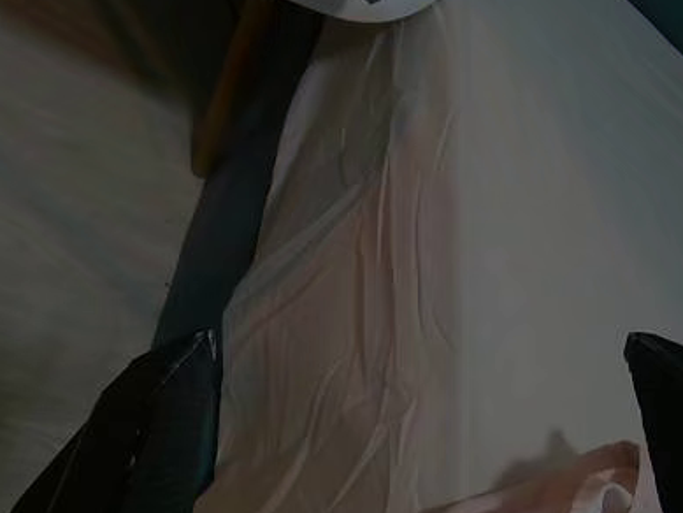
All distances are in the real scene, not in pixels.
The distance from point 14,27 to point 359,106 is 47.9 cm.
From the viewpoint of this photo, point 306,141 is 67.7 cm away.
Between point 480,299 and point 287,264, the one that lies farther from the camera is point 287,264.
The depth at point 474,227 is 50.4 cm.
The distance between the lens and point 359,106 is 62.4 cm.
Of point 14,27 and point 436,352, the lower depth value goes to point 436,352.
